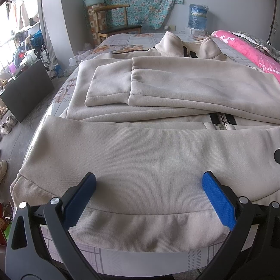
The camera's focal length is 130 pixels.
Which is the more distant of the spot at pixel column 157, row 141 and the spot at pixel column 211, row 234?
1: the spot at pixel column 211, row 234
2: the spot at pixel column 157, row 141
2
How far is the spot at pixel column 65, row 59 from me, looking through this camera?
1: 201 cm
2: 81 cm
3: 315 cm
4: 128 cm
4
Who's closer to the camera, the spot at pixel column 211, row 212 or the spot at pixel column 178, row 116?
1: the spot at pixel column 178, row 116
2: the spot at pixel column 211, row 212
2
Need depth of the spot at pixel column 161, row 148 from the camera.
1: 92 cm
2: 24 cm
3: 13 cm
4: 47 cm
3
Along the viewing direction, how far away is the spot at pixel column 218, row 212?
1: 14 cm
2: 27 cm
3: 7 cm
3
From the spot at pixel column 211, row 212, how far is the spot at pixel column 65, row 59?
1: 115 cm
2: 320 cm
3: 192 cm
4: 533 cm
3
